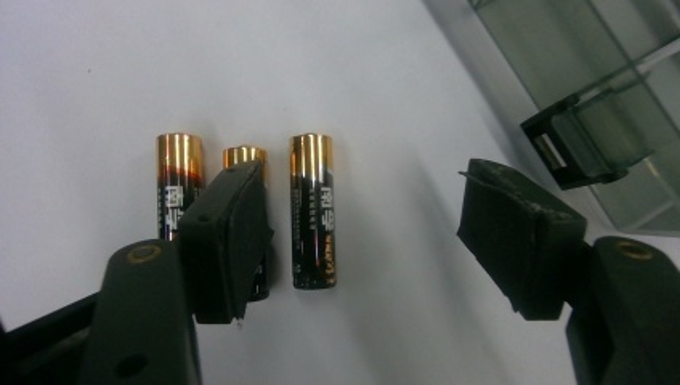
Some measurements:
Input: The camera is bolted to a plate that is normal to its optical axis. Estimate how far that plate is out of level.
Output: Approximately 5°.
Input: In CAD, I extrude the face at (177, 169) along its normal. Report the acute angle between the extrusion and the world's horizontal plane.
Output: Approximately 77°.
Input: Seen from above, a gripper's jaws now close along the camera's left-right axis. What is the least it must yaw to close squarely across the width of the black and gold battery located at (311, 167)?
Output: Approximately 3°.
